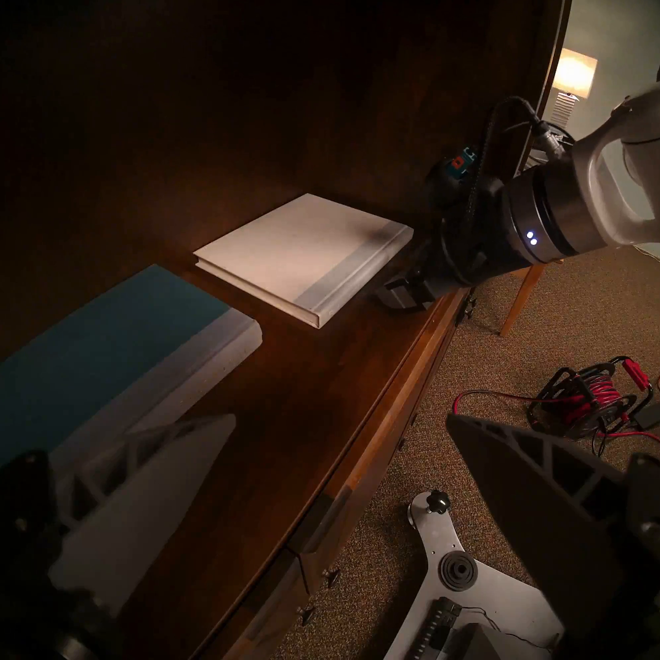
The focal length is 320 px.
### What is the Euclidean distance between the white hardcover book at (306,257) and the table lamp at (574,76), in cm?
254.8 centimeters

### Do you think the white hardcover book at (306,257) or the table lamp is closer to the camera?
The white hardcover book

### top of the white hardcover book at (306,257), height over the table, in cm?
2.2 centimeters

